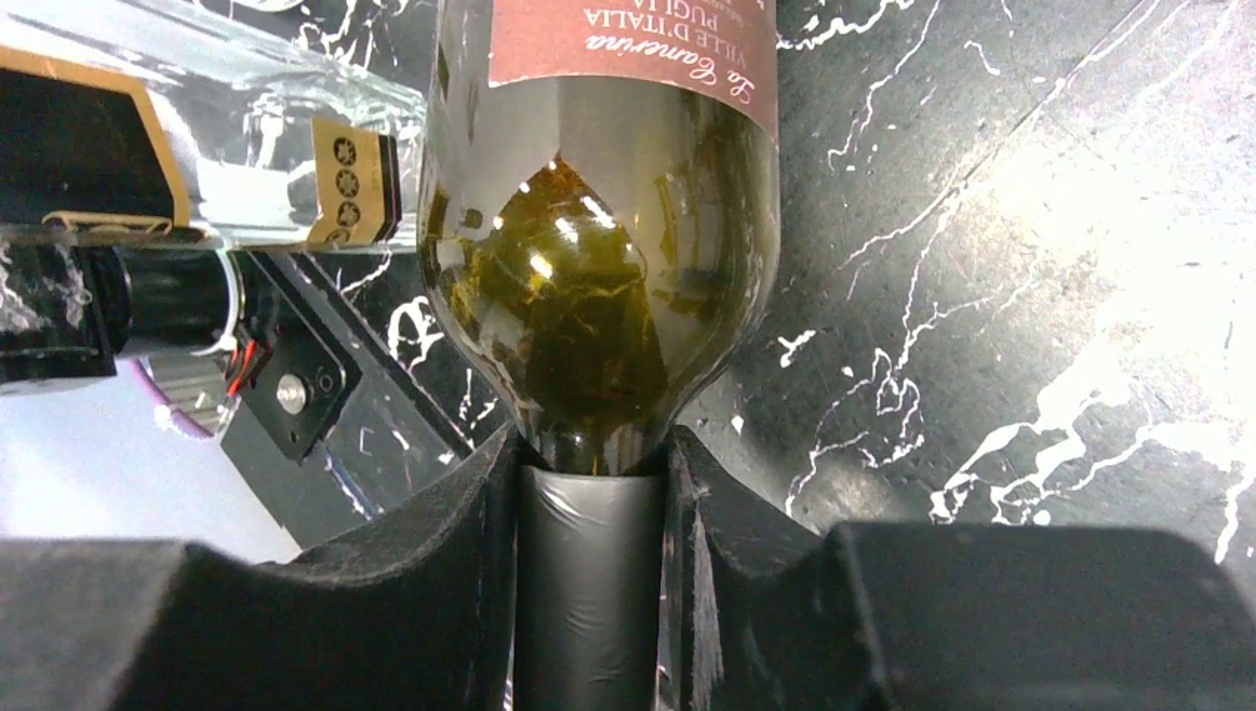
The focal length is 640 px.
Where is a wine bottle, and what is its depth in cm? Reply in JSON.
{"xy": [599, 203], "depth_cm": 10.5}
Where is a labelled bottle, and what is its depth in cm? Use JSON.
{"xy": [255, 147], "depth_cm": 18.5}
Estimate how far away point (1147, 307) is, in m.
0.178
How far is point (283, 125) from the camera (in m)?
0.194
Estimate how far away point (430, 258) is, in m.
0.119
